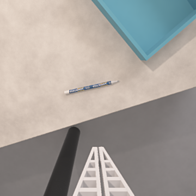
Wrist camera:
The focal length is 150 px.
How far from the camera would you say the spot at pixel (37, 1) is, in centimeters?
~27.4 centimeters
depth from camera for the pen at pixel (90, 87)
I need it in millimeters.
~314 millimeters
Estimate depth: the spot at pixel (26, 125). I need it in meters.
~0.346 meters
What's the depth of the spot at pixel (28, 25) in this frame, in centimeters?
~28.5 centimeters
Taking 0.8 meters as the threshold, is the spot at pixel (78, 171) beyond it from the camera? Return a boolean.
true
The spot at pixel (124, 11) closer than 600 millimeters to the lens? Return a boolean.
true
